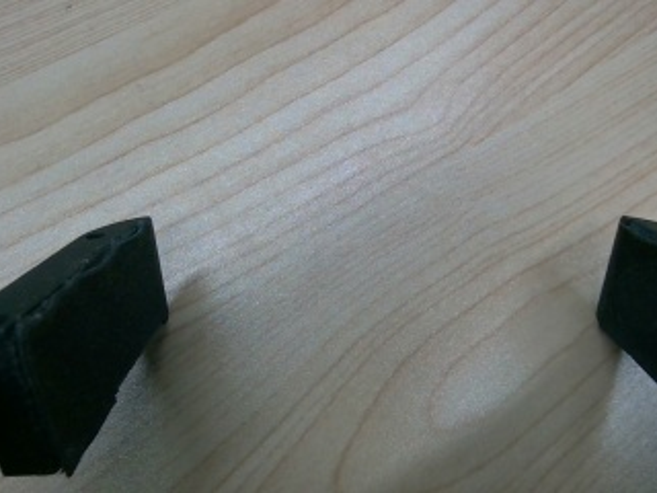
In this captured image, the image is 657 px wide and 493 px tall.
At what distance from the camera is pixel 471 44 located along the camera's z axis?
0.406 ft

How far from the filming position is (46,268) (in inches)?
2.68

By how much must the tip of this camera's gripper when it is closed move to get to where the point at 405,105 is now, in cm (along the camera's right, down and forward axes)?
(0.4, -4.4, 0.4)

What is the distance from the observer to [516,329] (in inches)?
3.70

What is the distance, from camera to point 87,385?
6.6 cm

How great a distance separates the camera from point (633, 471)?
8.3 centimetres

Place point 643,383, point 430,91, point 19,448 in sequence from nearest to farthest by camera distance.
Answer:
point 19,448 → point 643,383 → point 430,91

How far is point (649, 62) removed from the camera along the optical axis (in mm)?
120

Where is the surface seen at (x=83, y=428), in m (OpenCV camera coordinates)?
(-0.035, 0.026, 0.065)

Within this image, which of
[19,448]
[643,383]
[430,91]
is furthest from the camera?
[430,91]

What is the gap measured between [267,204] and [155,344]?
0.039 m

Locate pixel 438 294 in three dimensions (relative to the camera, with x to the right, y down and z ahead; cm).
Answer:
(2.4, 1.1, 9.7)

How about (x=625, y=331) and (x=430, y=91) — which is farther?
(x=430, y=91)

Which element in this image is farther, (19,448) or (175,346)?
(175,346)

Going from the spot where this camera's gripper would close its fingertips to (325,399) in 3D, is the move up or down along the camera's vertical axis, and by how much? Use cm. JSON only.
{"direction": "down", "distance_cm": 2.5}

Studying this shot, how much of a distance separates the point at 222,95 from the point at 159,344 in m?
0.065

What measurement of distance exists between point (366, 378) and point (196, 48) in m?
0.100

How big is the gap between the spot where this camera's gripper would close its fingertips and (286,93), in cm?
5.5

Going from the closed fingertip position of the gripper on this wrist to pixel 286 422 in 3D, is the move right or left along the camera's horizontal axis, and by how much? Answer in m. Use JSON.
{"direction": "left", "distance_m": 0.024}

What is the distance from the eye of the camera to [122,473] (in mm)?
87

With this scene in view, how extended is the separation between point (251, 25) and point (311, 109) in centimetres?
3.5

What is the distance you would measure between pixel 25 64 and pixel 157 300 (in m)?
0.086

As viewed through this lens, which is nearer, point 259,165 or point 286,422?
point 286,422

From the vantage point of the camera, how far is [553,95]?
4.58 inches

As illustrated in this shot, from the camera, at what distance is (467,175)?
10.8 centimetres

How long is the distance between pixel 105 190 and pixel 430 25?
9.8 centimetres

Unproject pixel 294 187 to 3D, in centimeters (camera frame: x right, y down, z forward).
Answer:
(-0.8, -1.4, 10.8)
